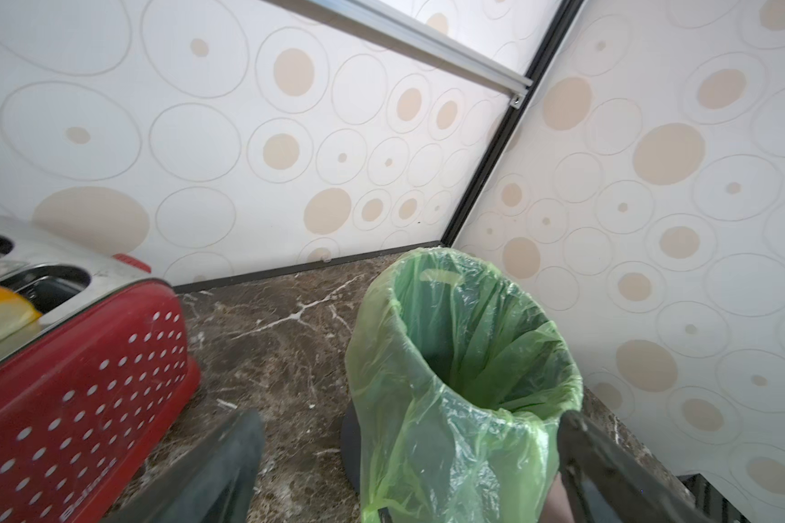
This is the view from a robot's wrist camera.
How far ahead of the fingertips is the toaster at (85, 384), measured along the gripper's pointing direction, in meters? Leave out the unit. 0.09
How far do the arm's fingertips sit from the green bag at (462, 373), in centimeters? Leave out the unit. 34
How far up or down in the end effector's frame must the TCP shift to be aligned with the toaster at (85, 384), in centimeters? 8 down
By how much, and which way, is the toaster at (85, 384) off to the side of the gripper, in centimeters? 22 left
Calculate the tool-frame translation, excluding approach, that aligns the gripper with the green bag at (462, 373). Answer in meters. 0.08 right, then 0.23 down
